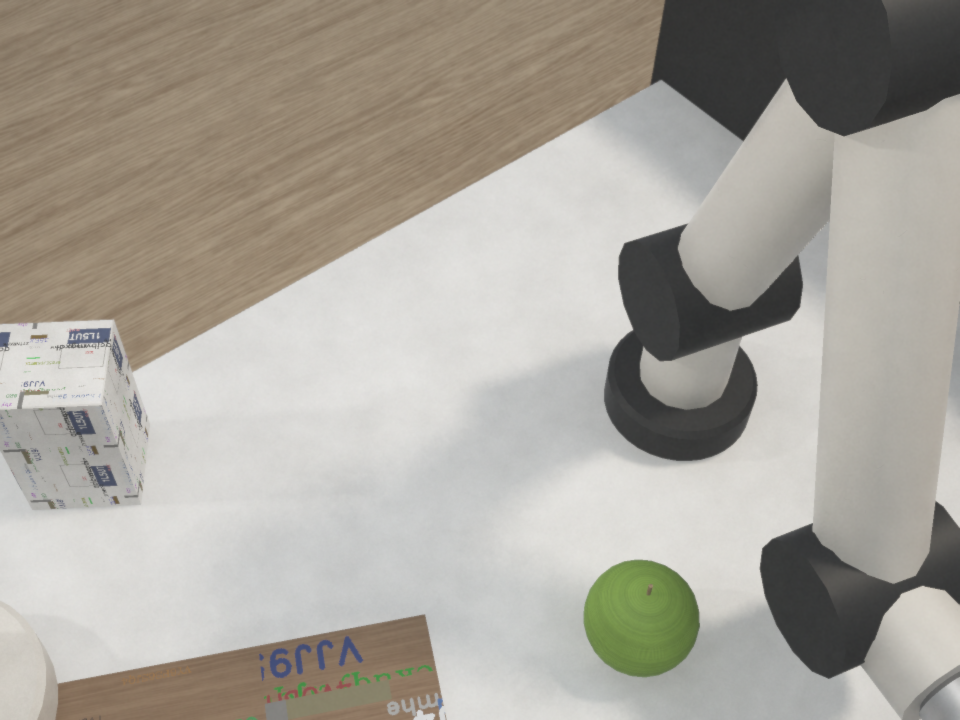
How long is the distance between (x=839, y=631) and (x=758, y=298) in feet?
0.677

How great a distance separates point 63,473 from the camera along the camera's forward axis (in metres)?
0.762

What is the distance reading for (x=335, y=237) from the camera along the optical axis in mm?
2221

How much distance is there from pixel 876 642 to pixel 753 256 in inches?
8.36

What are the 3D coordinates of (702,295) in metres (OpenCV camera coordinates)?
(0.132, -0.038, 0.712)

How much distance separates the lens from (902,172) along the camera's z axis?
50.7cm

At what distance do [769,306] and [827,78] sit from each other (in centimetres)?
24.8

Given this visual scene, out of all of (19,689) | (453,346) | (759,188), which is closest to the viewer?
(759,188)

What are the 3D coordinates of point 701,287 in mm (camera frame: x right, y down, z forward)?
(130, -43, 706)

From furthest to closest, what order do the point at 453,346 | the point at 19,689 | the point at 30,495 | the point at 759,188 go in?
the point at 453,346, the point at 30,495, the point at 19,689, the point at 759,188

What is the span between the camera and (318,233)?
2.226 m

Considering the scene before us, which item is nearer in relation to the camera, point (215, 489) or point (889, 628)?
point (889, 628)

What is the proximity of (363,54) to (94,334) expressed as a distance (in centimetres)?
190.7

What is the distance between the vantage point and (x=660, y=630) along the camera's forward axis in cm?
69.1

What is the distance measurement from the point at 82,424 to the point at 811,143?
44.7 centimetres

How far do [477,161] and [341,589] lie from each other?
1.675 metres

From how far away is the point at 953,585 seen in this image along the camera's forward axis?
0.633 m

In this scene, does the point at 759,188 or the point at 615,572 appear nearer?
the point at 759,188

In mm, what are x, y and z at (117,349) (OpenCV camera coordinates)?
(-226, -7, 751)

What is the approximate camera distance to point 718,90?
101.9 cm

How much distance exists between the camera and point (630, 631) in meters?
0.692

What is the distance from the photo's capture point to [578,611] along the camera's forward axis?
2.495ft

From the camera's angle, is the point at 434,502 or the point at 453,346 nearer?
the point at 434,502
